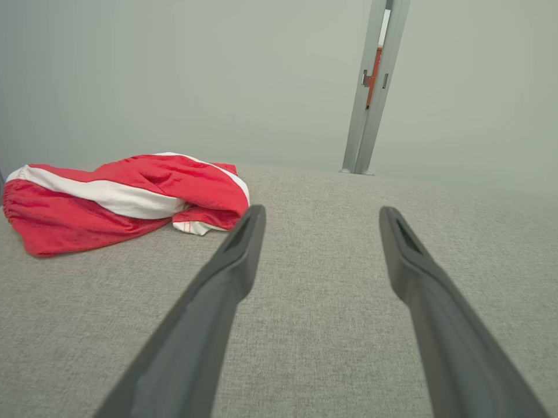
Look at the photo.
How far into the scene is the garment at x=74, y=209, counting from the camera (metres)? Just the number. Answer: 0.259
Estimate the physical length of the garment at x=74, y=209 from the picture. Report lengths in metres. Just the number. Answer: 0.232
